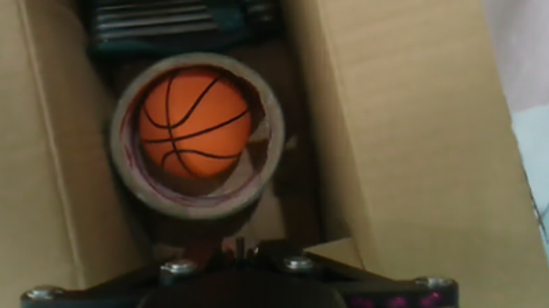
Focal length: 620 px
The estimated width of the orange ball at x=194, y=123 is 57 millimeters.
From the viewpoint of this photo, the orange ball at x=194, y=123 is 314 millimeters away.
